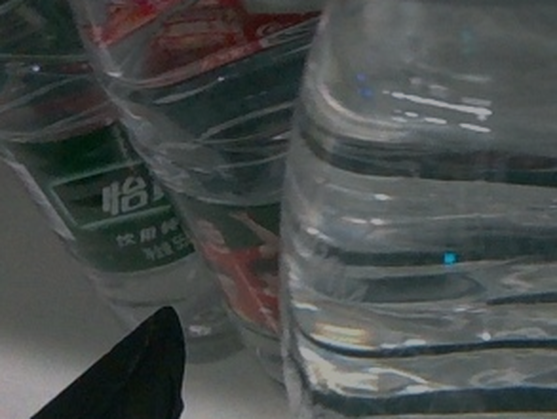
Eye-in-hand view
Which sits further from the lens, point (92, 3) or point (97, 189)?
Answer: Point (97, 189).
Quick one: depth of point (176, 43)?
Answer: 14.4 cm.
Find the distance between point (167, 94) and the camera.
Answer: 15.1 cm.
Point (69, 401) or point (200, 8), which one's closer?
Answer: Point (69, 401).
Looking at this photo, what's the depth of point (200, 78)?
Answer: 14.8 cm.
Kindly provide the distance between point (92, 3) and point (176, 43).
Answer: 1.7 cm.
